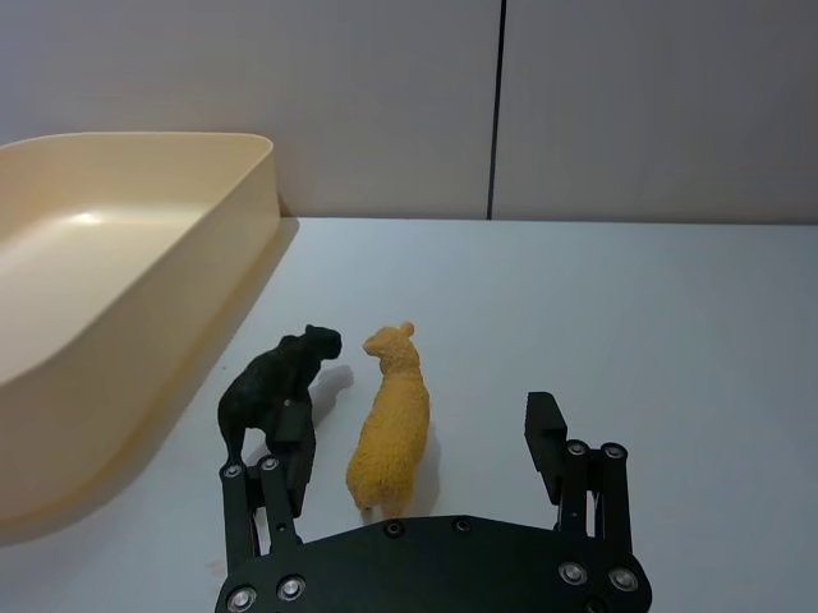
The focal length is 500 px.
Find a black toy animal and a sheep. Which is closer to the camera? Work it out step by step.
Black toy animal: pixel (279, 376), depth ≈ 24.3 cm
Sheep: pixel (387, 456), depth ≈ 19.5 cm
Depths: 19.5 < 24.3
Closer to the camera: sheep
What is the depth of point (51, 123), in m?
0.466
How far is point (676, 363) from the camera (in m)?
0.317
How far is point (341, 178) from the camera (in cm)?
48.6
